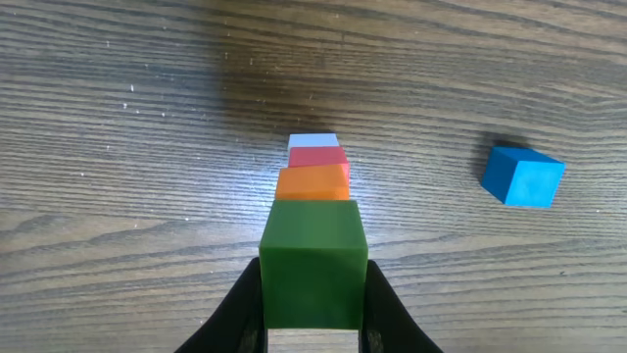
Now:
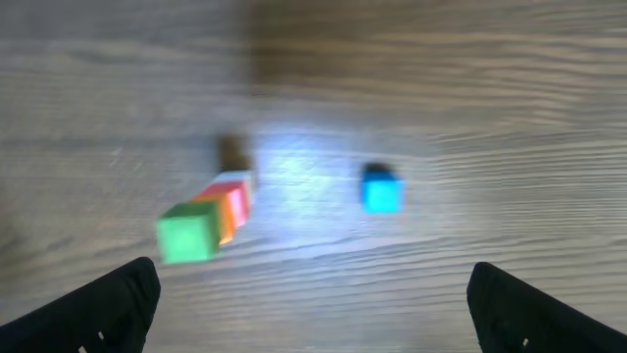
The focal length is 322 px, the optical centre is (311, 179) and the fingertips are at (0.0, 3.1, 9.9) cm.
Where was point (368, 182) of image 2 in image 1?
[516, 163]
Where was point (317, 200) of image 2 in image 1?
[420, 182]
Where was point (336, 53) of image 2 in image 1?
out of view
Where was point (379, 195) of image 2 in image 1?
[528, 182]
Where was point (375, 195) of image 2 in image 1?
[523, 181]
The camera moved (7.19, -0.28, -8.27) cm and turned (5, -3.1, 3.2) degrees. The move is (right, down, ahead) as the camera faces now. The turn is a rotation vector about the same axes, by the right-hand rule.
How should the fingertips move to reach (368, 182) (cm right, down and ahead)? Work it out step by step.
Match in image 1: (516, 163)
Lens distortion: small
With the camera's turn undone = (516, 163) rotated by (-5, 3.1, -3.2) degrees = (540, 179)
Disparity in x = 540 - 368 = 172 px
Pixels from centre = 540 - 311 = 229 px
Depth = (focal length · move right - pixels from centre · move ahead) / disparity = (322 · 7.19 - 229 · (-8.27)) / 172 = (2315.18 - (-1893.83)) / 172 = 4209.01 / 172 = 24.5 cm
Right of the camera = (x - centre x) · depth / focal length = (368 - 311) · 24.5 / 322 = 4.3 cm
Down from the camera = (y - centre y) · depth / focal length = (182 - 179) · 24.5 / 322 = 0.2 cm
Offset = (right, down, depth) - fingertips = (4.3, 0.2, 24.5) - (0.0, 3.1, 9.9) = (4.3, -2.9, 14.6) cm
Between the fingers? no
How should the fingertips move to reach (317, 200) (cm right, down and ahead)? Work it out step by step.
Match in image 1: (420, 182)
Lens distortion: small
With the camera's turn undone = (420, 182) rotated by (-5, 3.1, -3.2) degrees = (441, 204)
Disparity in x = 441 - 317 = 124 px
Pixels from centre = 441 - 311 = 130 px
Depth = (focal length · move right - pixels from centre · move ahead) / disparity = (322 · 7.19 - 130 · (-8.27)) / 124 = (2315.18 - (-1075.1)) / 124 = 3390.28 / 124 = 27.3 cm
Right of the camera = (x - centre x) · depth / focal length = (317 - 311) · 27.3 / 322 = 0.5 cm
Down from the camera = (y - centre y) · depth / focal length = (200 - 179) · 27.3 / 322 = 1.8 cm
Offset = (right, down, depth) - fingertips = (0.5, 1.8, 27.3) - (0.0, 3.1, 9.9) = (0.5, -1.3, 17.4) cm
Between the fingers? no
